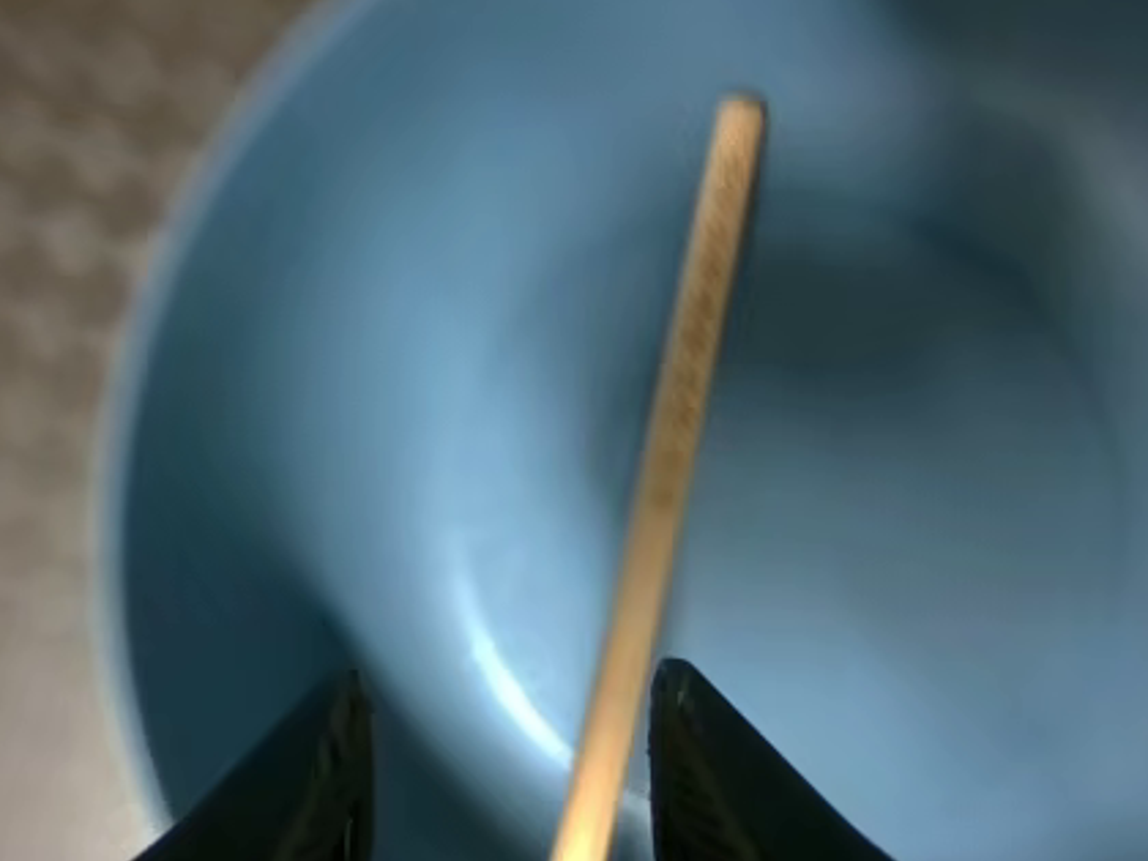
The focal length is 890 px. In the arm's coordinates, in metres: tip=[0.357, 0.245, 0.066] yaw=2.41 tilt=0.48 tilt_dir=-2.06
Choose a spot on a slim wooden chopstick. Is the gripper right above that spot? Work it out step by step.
Slim wooden chopstick: at (731, 168)
Spot straight below the gripper: (537, 615)
Gap right in the picture: about 0.035 m
Gap up in the picture: about 0.080 m
Picture right, in the arm's axes = (cos(yaw), sin(yaw)) = (cos(2.41), sin(2.41)) = (-0.744, 0.668)
Picture up, in the arm's axes = (-sin(yaw), cos(yaw)) = (-0.668, -0.744)
Move = gap right * picture right + gap up * picture up = 0.035 * (-0.744, 0.668) + 0.080 * (-0.668, -0.744) = (-0.079, -0.036) m
Goal = tip + move = (0.357, 0.245) + (-0.079, -0.036) = (0.278, 0.209) m
Length of the move = sqrt((-0.079)^2 + (-0.036)^2) = 0.087 m
Lined up (within 0.02 m)? 0.087 >= 0.02, so no
